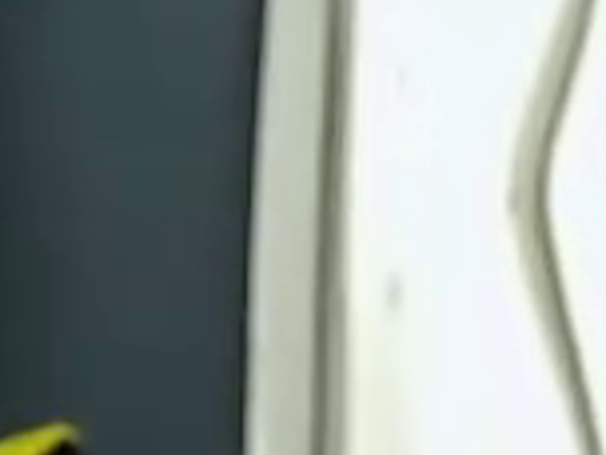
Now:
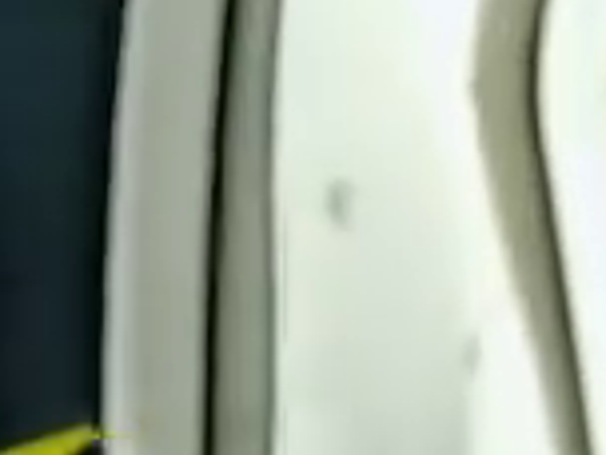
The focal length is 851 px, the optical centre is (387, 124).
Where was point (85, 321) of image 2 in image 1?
[232, 354]
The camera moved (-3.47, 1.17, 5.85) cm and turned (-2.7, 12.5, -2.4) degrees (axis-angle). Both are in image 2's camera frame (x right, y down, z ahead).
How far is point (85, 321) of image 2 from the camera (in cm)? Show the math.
Same point in image 1: (232, 354)
Lens distortion: too large to triangulate
Depth by eye ≈ 15.5 cm
